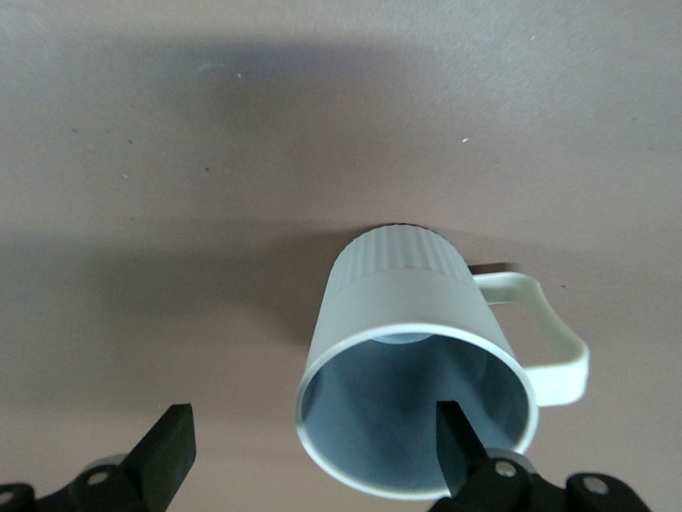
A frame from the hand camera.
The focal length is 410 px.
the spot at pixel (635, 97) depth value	0.183 meters
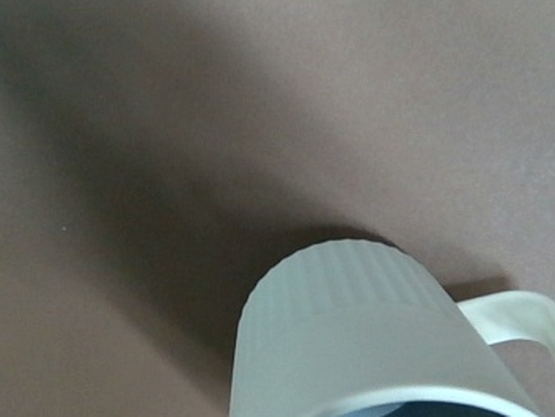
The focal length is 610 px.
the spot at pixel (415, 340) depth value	0.137 meters
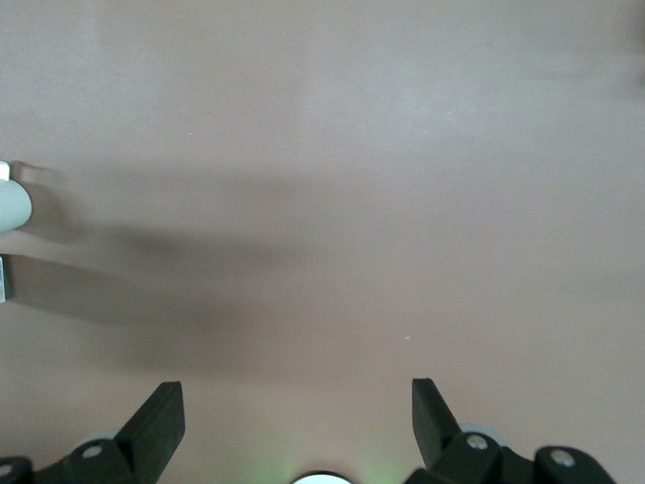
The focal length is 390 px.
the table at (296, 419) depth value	0.665 meters
